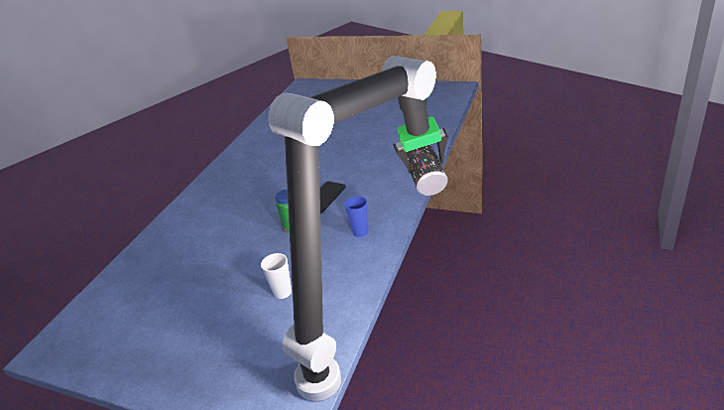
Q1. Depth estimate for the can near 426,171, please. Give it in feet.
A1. 4.2

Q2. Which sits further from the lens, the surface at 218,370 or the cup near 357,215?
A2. cup near 357,215

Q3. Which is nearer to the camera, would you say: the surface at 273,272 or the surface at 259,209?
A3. surface at 273,272

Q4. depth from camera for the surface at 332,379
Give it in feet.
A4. 3.9

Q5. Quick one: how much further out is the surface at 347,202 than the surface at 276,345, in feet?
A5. 0.9

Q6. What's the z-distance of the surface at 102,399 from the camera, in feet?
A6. 4.2

